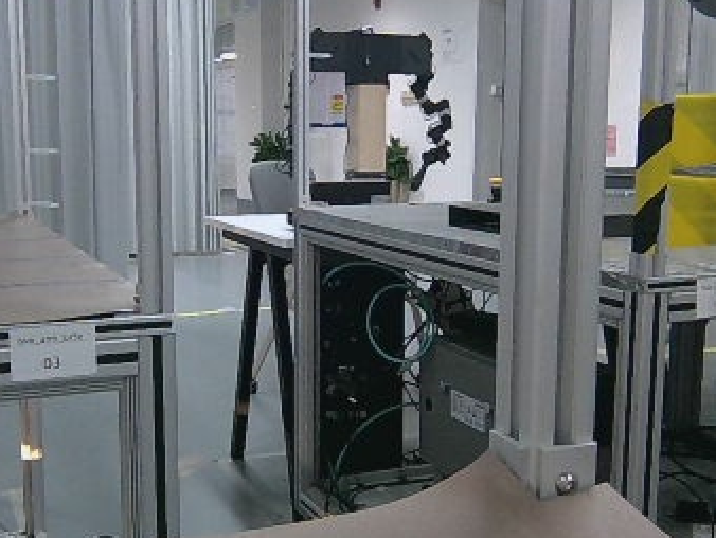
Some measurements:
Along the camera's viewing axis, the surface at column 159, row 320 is 952 mm out.
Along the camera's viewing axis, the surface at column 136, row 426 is 955 mm out.
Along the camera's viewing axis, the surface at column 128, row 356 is 941 mm out.
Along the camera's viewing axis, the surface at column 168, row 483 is 979 mm out.
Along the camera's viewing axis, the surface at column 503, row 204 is 403 mm out.
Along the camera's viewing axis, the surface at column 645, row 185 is 1221 mm out.
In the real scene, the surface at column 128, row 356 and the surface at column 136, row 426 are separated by 72 mm, point to point.
